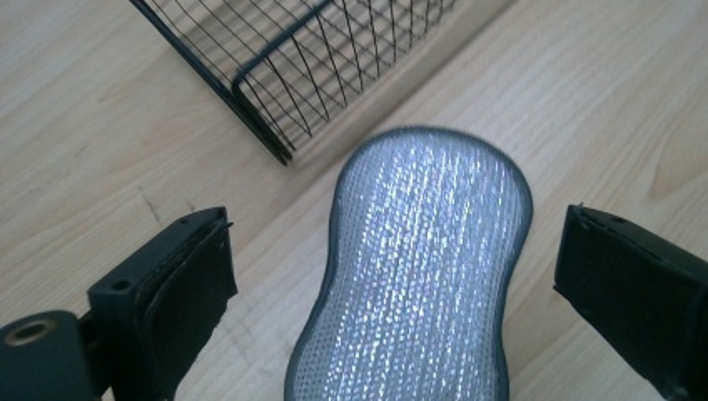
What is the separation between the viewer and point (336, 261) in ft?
0.597

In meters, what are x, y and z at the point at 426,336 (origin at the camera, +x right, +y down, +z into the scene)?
(0.033, 0.061, 0.163)

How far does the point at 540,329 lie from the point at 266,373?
13.6cm

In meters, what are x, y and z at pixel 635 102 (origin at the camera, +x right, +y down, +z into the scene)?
(0.152, -0.053, 0.194)

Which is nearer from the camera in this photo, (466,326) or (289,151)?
(466,326)

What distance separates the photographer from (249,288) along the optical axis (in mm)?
198

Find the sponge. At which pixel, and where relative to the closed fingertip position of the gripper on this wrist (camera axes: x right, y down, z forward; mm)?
[421, 268], offset (23, 25, 61)

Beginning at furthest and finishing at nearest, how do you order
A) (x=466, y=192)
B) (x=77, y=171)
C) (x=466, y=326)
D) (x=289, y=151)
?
1. (x=77, y=171)
2. (x=289, y=151)
3. (x=466, y=192)
4. (x=466, y=326)

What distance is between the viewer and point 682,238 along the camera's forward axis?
0.171 metres

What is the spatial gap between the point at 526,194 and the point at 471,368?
8.8 centimetres

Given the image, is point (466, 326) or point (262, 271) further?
point (262, 271)

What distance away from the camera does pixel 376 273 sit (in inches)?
6.93

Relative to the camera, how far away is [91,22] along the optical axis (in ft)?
0.917

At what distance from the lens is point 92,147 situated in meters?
0.245

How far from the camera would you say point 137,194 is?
0.747ft

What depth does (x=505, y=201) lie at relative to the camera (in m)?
0.181

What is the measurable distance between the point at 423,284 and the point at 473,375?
0.142 ft

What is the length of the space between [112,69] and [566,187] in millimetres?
309
